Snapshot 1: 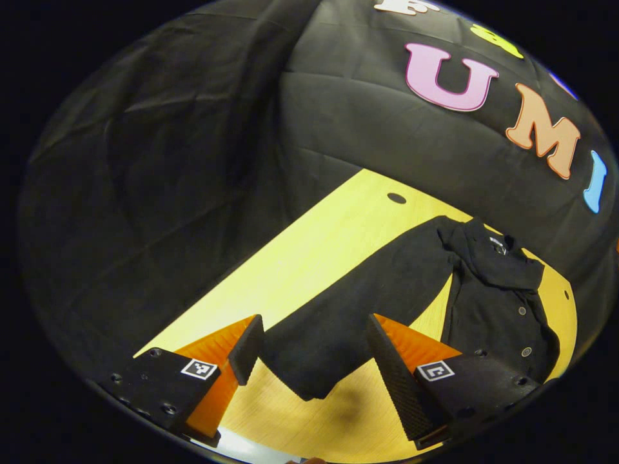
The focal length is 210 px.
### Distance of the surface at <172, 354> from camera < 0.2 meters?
Yep

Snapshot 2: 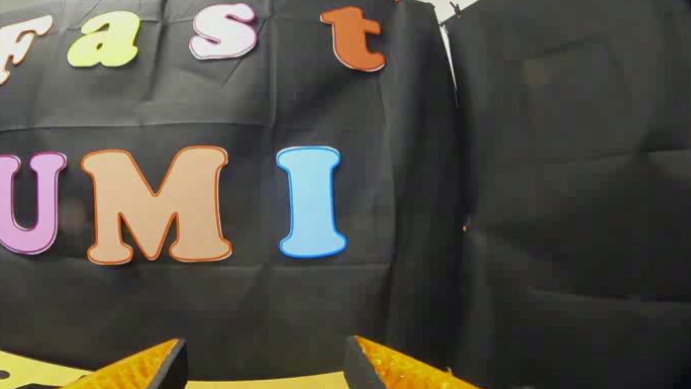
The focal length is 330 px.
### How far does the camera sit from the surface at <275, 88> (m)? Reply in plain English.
The depth is 0.819 meters.

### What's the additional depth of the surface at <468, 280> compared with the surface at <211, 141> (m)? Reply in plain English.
My estimate is 0.219 meters.

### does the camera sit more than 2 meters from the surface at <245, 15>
Nope

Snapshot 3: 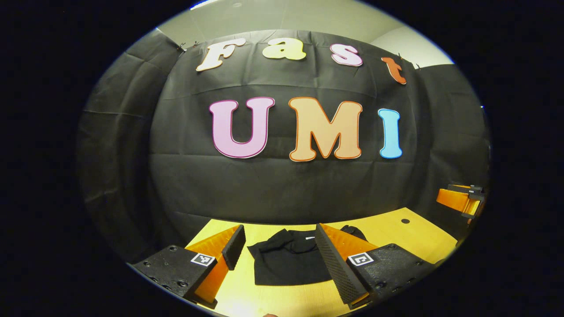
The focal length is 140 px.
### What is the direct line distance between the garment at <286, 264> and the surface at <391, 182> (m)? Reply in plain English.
0.696 meters

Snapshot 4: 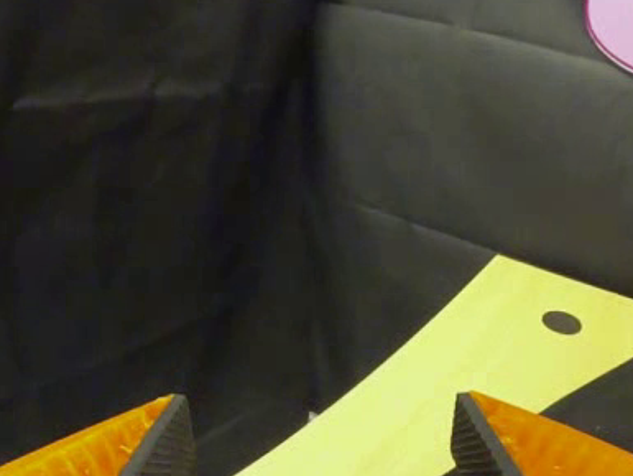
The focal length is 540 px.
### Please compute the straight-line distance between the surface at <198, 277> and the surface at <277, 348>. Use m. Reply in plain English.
It comes to 0.346 meters.

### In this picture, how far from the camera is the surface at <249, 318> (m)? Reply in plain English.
The camera is 1.014 meters from the surface at <249, 318>.

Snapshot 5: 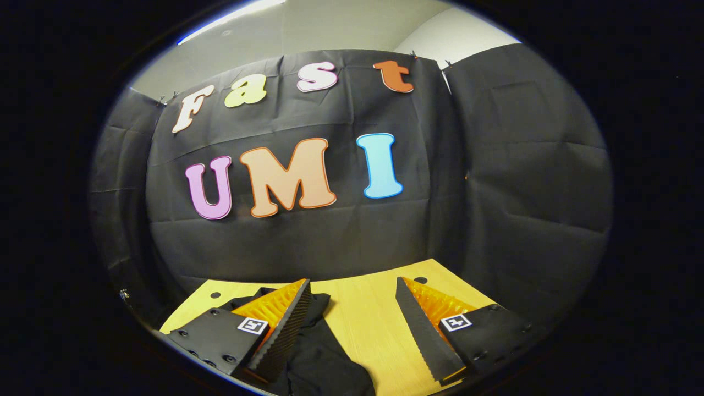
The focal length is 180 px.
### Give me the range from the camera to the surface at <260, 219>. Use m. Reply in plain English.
Estimated at 0.699 meters.

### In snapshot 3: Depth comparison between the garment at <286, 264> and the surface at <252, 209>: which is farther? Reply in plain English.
Farther: the surface at <252, 209>

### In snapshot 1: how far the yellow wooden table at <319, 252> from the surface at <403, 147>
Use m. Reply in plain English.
My estimate is 0.558 meters.

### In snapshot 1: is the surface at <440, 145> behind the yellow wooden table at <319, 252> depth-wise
Yep

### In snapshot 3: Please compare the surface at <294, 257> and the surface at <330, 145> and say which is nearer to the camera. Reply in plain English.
The surface at <294, 257> is nearer.

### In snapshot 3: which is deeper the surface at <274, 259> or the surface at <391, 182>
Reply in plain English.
I'd go with the surface at <391, 182>.

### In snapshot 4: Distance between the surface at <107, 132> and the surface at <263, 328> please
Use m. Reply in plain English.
approx 0.611 meters

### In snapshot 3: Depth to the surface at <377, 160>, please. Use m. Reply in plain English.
0.594 meters.

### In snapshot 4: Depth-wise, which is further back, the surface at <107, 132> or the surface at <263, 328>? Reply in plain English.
The surface at <263, 328>.

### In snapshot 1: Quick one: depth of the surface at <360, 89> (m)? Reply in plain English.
Somewhere near 0.541 meters.

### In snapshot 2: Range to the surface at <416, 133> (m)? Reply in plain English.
0.929 meters or so.

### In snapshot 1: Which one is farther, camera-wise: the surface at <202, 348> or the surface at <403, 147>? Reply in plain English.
The surface at <403, 147> is the more distant one.

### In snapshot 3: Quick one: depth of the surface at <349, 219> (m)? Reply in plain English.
0.616 meters or so.

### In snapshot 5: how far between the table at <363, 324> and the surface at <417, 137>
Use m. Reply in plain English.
Around 0.841 meters.

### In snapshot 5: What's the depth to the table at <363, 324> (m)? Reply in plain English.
I'd estimate 0.407 meters.

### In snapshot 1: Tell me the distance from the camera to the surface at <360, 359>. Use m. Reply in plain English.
Looks like 0.171 meters.

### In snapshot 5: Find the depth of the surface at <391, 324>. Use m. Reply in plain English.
Depth: 0.393 meters.

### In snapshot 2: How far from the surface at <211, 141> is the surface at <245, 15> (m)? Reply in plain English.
Looks like 0.470 meters.

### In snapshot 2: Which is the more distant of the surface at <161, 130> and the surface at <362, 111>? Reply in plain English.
I think the surface at <362, 111>.

